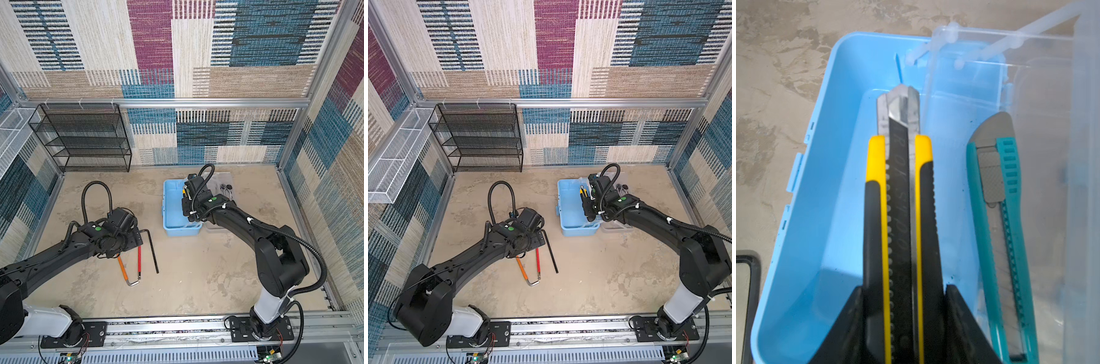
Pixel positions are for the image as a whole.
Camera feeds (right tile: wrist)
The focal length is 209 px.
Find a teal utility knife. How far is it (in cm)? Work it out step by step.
Position in the image: (1004, 239)
Opposite edges: (977, 245), (1024, 240)
Size in pixels = √((1024 − 977)² + (245 − 240)²) = 47 px
Real size ≈ 2.9 cm
Depth = focal length × real size ÷ size in pixels = 209 × 2.9 ÷ 47 = 12.9 cm
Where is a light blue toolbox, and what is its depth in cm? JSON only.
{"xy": [816, 223], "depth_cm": 20.3}
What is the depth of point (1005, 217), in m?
0.133
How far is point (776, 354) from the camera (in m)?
0.152
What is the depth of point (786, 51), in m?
0.302
